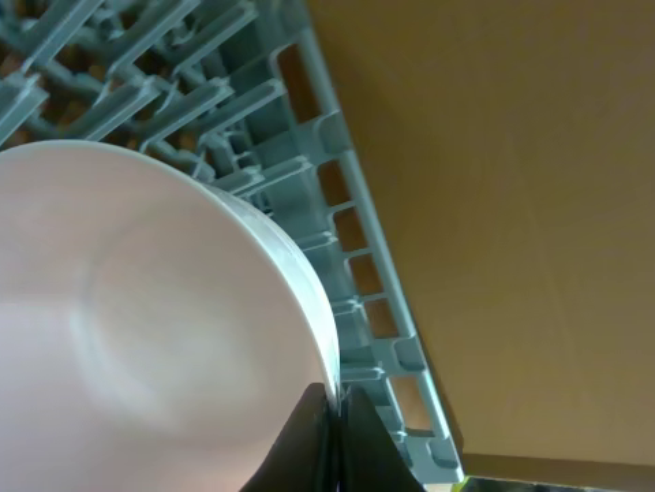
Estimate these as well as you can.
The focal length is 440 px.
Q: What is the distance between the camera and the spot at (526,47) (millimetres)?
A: The depth is 351 mm.
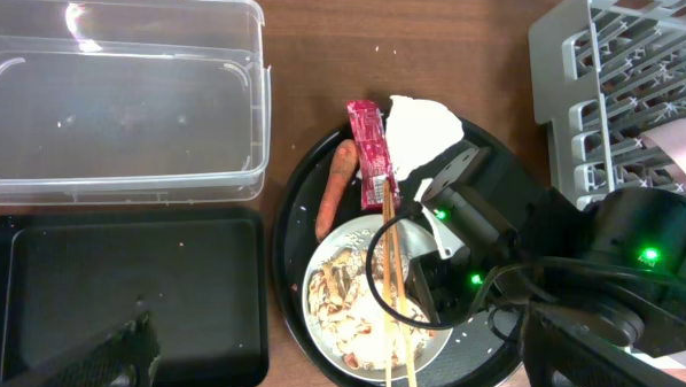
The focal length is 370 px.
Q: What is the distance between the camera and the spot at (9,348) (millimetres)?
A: The depth is 367 mm.
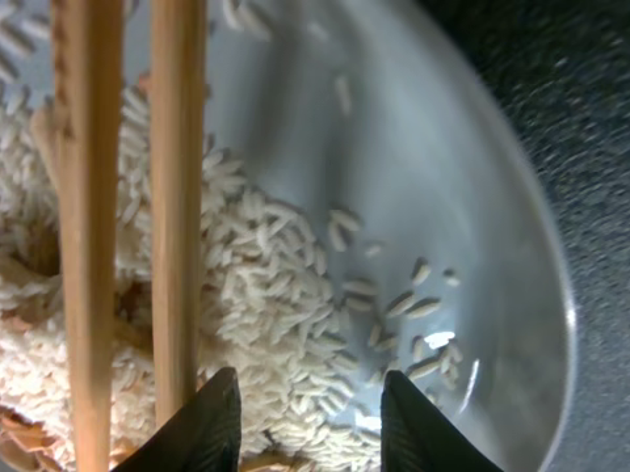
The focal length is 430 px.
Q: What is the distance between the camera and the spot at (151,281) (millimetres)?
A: The depth is 85 mm.
